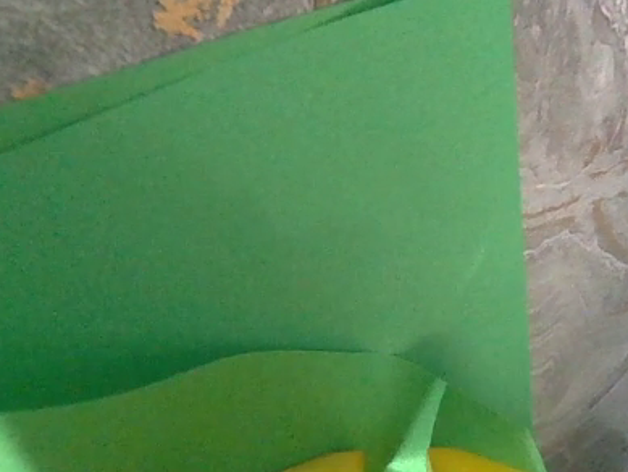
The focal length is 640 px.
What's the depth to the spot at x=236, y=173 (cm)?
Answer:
6.7 centimetres
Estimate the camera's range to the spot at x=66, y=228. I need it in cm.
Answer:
5.9 centimetres
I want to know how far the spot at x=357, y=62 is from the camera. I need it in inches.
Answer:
2.9 inches
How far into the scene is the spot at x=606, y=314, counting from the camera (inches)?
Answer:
5.1 inches
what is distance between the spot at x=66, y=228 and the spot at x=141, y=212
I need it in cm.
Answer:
0.7 centimetres
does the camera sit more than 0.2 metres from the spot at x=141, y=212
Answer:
No
